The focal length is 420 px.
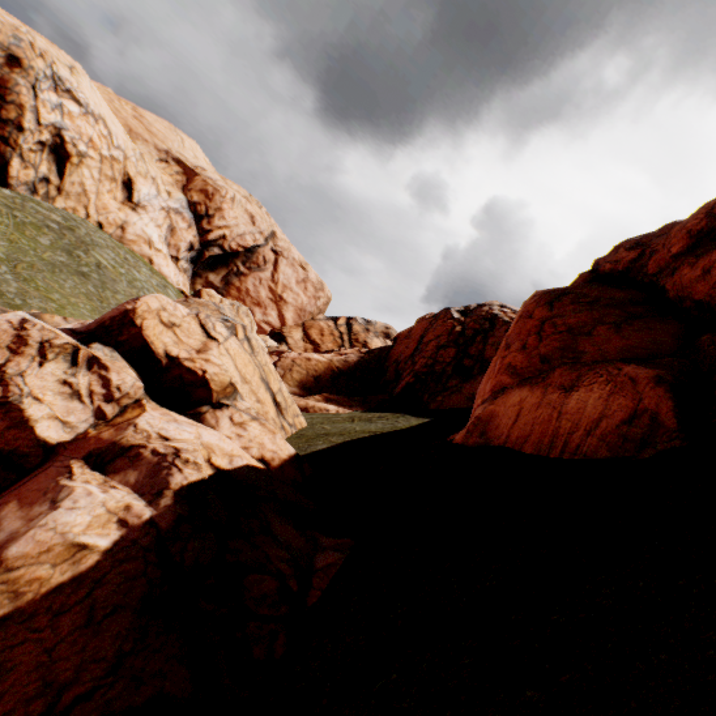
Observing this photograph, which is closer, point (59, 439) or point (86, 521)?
point (86, 521)

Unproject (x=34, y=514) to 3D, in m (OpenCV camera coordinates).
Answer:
(-6.04, 2.90, 7.91)

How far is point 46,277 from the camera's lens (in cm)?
2449

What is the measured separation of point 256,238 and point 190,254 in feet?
32.4

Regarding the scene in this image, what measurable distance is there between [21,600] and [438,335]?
30943 millimetres

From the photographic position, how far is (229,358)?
17739 mm

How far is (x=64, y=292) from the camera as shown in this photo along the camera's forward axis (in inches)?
976

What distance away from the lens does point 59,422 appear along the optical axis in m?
11.8

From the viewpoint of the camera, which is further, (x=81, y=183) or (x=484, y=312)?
(x=81, y=183)

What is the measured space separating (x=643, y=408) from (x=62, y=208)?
148 feet

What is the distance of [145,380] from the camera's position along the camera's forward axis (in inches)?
601

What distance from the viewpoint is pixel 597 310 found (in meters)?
12.8

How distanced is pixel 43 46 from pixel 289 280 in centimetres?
3649

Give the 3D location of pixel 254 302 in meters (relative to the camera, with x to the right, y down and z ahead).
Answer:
(-15.19, -8.18, 60.76)

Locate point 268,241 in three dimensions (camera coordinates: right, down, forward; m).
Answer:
(-13.19, -17.25, 60.92)

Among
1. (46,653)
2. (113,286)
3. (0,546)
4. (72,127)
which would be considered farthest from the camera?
(72,127)

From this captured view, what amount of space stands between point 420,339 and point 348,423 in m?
15.4

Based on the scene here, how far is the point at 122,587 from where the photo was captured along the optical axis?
701 centimetres

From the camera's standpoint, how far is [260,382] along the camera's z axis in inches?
788

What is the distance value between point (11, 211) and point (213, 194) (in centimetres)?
2755

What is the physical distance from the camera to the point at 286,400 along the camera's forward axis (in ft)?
72.8

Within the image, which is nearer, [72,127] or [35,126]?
[35,126]

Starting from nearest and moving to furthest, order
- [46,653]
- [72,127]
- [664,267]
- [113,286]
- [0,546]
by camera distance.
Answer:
[46,653]
[0,546]
[664,267]
[113,286]
[72,127]
